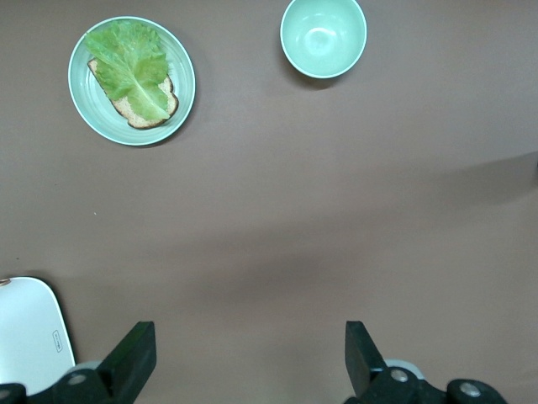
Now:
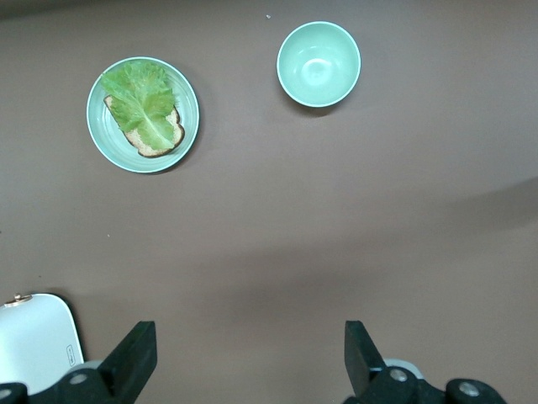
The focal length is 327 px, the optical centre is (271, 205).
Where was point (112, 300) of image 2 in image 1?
[100, 283]
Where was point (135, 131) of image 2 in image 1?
[125, 100]
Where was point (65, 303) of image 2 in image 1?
[49, 287]
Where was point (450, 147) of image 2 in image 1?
[448, 124]
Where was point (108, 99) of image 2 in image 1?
[93, 63]
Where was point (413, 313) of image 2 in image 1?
[408, 288]
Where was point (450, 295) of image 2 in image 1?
[443, 269]
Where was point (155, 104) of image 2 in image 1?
[147, 71]
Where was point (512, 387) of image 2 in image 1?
[494, 354]
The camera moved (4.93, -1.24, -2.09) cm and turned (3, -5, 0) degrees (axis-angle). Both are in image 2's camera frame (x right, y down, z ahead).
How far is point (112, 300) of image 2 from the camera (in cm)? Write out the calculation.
Match in image 1: (100, 283)
Lens distortion: small
Corrected for the turn = (100, 283) rotated by (-3, 5, 0) degrees = (133, 298)
Parallax in x = 133 - 112 = 21 px
Pixels from centre = 133 - 271 = -138 px
Depth = (focal length * move right - pixels from centre * move ahead) / parallax = (327 * 4.93 - (-138) * (-2.09)) / 21 = (1612.11 - 288.42) / 21 = 1323.69 / 21 = 63.0 cm
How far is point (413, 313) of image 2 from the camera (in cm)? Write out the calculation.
Match in image 1: (408, 288)
Lens distortion: small
Corrected for the turn = (408, 288) rotated by (-3, 5, 0) degrees = (445, 310)
Parallax in x = 445 - 413 = 32 px
Pixels from centre = 445 - 271 = 174 px
Depth = (focal length * move right - pixels from centre * move ahead) / parallax = (327 * 4.93 - 174 * (-2.09)) / 32 = (1612.11 - (-363.66)) / 32 = 1975.77 / 32 = 61.7 cm
